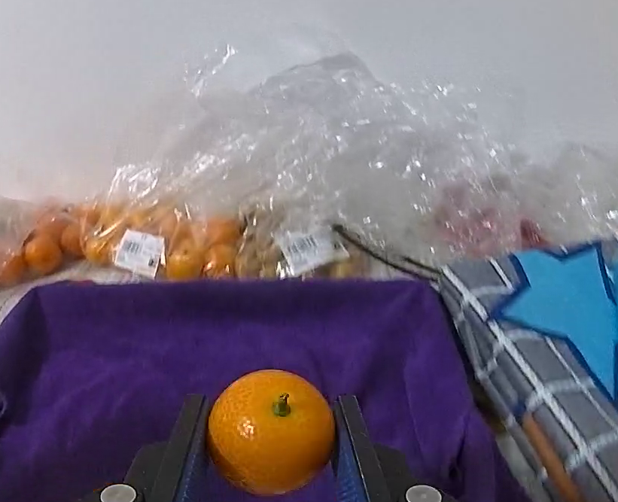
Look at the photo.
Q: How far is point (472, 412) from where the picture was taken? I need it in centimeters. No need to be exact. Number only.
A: 23
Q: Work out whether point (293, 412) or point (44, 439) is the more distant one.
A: point (44, 439)
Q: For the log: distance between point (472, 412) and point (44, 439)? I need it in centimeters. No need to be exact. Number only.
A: 27
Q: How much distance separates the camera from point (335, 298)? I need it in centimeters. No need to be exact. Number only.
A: 34
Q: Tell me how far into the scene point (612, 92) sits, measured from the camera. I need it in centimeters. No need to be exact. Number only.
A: 41
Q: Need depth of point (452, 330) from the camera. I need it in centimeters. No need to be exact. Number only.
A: 29
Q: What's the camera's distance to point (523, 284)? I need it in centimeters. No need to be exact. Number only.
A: 31
